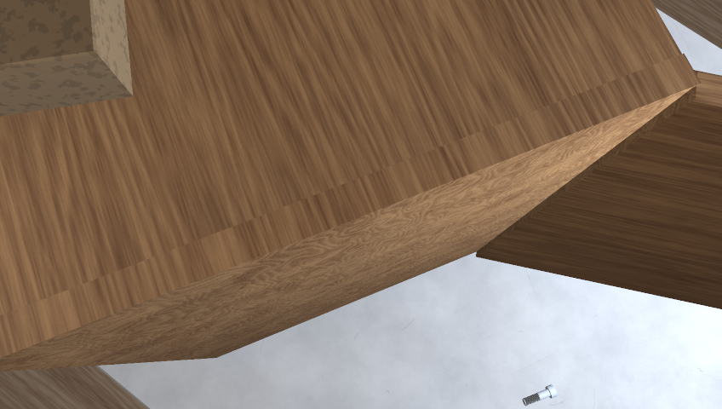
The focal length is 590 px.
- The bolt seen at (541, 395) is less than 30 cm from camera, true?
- no
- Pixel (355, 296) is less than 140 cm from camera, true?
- yes
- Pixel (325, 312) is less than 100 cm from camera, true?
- yes
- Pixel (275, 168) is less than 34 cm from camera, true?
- yes
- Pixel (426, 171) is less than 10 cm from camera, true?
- no
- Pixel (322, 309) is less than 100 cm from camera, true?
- yes
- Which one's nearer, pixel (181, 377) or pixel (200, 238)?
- pixel (200, 238)
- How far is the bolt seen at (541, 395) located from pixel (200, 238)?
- 48.6 cm
